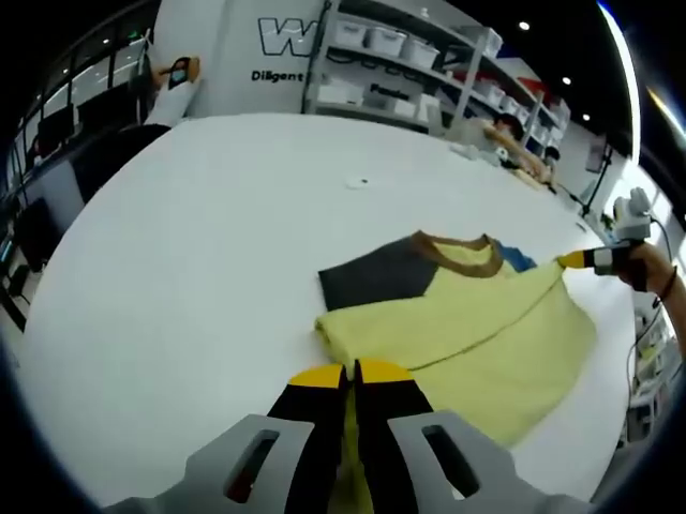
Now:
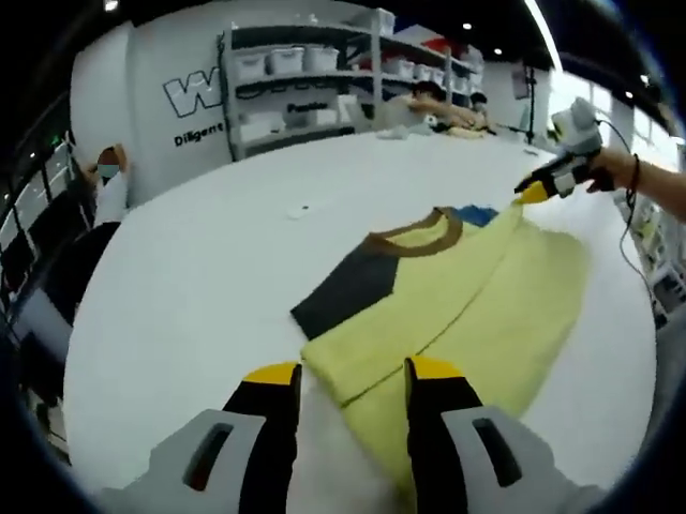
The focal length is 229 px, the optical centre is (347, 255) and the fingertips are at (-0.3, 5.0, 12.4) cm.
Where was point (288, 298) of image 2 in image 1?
[321, 259]
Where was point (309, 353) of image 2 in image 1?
[326, 323]
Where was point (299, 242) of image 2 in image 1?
[348, 211]
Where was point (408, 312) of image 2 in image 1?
[432, 321]
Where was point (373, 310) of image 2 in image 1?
[401, 304]
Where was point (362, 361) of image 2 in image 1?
[374, 352]
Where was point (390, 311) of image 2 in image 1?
[416, 312]
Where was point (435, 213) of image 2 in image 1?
[483, 240]
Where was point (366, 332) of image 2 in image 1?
[387, 323]
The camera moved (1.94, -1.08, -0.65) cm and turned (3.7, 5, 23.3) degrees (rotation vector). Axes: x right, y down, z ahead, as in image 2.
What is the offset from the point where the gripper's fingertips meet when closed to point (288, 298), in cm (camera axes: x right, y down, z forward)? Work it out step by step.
Match in image 1: (321, 259)
Lens distortion: small
Corrected for the turn = (321, 259) rotated by (-3.7, -5, -23.3) degrees = (308, 288)
Shift in x = 308 - 288 = 20 px
Pixels from centre = 308 - 347 = -39 px
Depth = (focal length · move right - pixels from centre · move ahead) / shift = (229 · 1.94 - (-39) · (-0.65)) / 20 = (444.26 - 25.35) / 20 = 418.91 / 20 = 20.9 cm
Right of the camera ≈ -5.6 cm
Down from the camera ≈ 4.0 cm
Offset = (right, down, depth) - fingertips = (-5.6, 4.0, 20.9) - (-0.3, 5.0, 12.4) = (-5.3, -1.0, 8.5) cm
Would closing now pinch that exact spot? no
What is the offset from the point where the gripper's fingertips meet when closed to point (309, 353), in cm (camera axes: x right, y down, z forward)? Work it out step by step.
Match in image 1: (326, 323)
Lens distortion: too large to triangulate
Estimated depth ≈ 14.5 cm
Right of the camera ≈ -2.6 cm
Down from the camera ≈ 6.7 cm
Offset = (right, down, depth) - fingertips = (-2.6, 6.7, 14.5) - (-0.3, 5.0, 12.4) = (-2.3, 1.7, 2.1) cm
Would closing now pinch that exact spot? no
